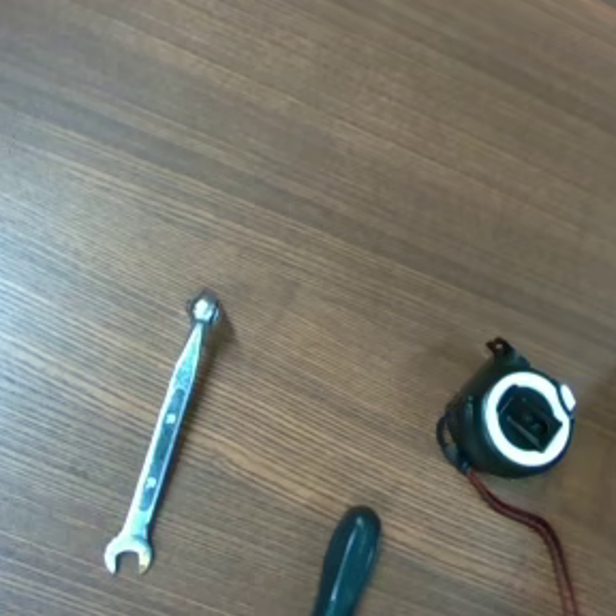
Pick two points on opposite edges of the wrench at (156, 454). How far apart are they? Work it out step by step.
Actual size ≈ 12.0 cm
Edges: (130, 549), (201, 294)
Size in pixels = √((201 − 130)² + (549 − 294)²) = 265 px
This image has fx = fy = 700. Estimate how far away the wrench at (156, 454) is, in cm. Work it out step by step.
Depth = focal length × actual size / size in pixels = 700 × 12.0 / 265 = 31.7 cm
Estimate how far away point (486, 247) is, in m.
0.392
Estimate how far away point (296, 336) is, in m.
0.352
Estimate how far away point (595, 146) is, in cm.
43.1
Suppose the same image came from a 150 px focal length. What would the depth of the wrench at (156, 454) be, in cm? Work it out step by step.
Depth = focal length × actual size / size in pixels = 150 × 12.0 / 265 = 6.8 cm
